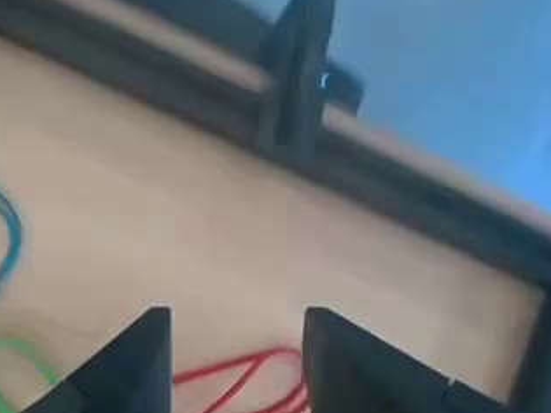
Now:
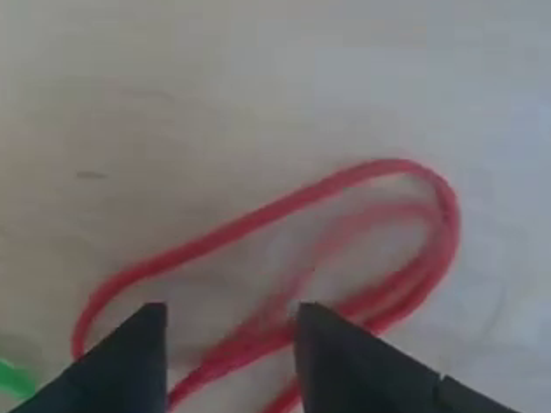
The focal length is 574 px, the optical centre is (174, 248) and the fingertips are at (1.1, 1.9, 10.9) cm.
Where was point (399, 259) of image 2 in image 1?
[284, 391]
